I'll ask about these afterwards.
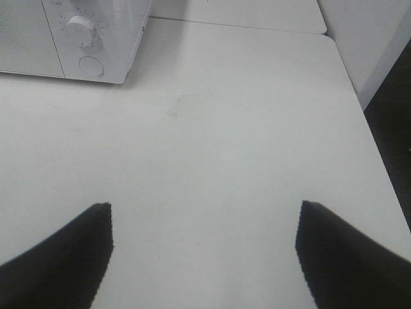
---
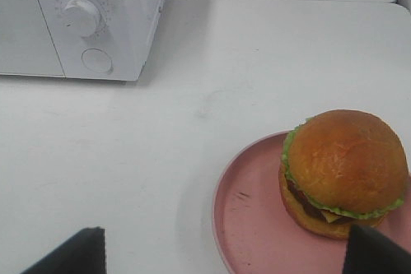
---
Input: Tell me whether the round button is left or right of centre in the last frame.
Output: left
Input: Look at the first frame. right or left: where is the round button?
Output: left
